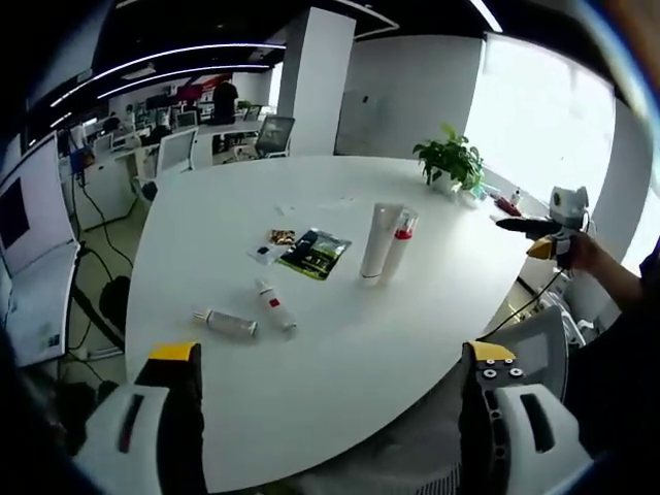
From the viewpoint of someone standing in front of the camera but facing toward the lens, on which side, left or right, does the small packet at column 281, row 237 sit relative to the red cap at column 403, row 234? Answer: right
If the camera moved only as far as the dark green sachet at column 312, row 254 is away, would it still fall short of the potted plant? Answer: yes
Of the potted plant and the dark green sachet at column 312, row 254, is the potted plant the one that isn't nearer the camera? Answer: yes
To push the dark green sachet at column 312, row 254 closer to the potted plant, which way in the camera image should the gripper shove it, left or right? Answer: right
Asked to hand over the left-hand one of the two as seen in the picture, which would you give, the dark green sachet at column 312, row 254 or the potted plant? Answer: the dark green sachet
